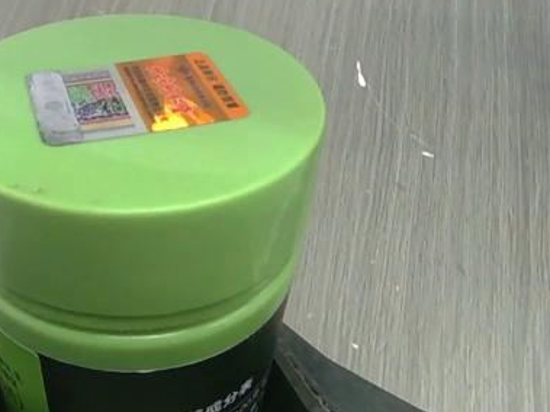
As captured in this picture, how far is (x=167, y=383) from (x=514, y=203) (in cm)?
42.4

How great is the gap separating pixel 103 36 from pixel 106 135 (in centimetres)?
2.6

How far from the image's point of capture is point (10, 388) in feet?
0.28

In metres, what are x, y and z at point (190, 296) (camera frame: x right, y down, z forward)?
(-0.009, 0.010, 0.069)

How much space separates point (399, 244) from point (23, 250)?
1.303 feet

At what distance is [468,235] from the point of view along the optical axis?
45.0 cm

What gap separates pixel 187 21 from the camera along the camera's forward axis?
9.5 cm

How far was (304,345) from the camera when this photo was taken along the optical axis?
4.63 inches

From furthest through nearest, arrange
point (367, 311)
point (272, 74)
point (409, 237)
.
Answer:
point (409, 237) > point (367, 311) > point (272, 74)

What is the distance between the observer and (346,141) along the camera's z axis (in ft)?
1.61

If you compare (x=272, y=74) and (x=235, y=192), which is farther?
(x=272, y=74)

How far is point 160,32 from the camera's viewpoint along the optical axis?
9.2cm

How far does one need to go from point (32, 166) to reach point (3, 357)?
1.35 inches

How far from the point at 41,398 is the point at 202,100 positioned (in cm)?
4.6

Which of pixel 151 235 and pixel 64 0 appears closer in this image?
pixel 151 235

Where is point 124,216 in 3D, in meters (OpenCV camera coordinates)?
(-0.015, 0.001, 0.060)

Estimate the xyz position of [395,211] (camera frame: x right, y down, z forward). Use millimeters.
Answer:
(80, 4, 459)

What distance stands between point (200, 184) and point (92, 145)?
0.01 m

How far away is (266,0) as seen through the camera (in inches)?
22.75

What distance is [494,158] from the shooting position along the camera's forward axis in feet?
1.59

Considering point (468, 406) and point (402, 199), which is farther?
point (402, 199)

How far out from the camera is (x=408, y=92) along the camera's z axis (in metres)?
0.52

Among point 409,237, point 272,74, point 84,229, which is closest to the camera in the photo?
point 84,229
